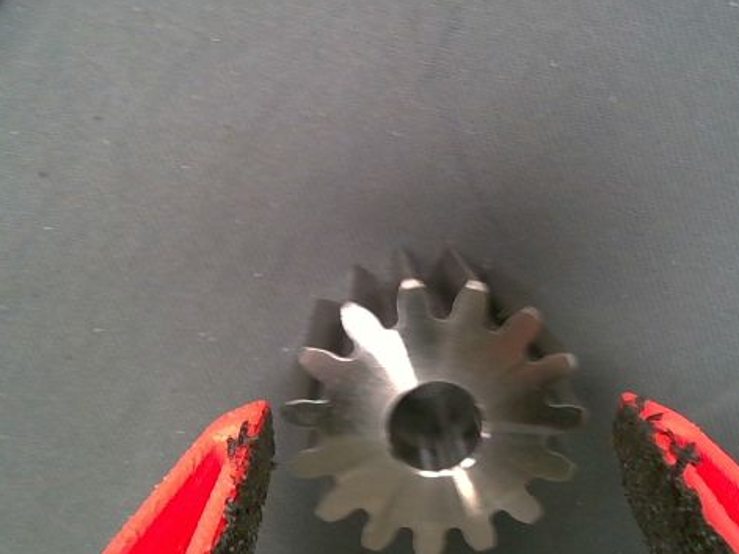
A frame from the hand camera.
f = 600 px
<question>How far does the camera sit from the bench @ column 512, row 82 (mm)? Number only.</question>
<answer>115</answer>
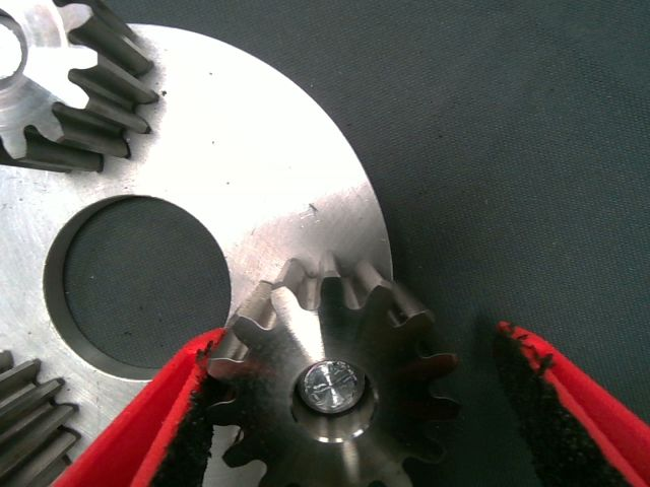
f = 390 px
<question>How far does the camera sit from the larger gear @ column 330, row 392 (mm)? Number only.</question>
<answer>78</answer>
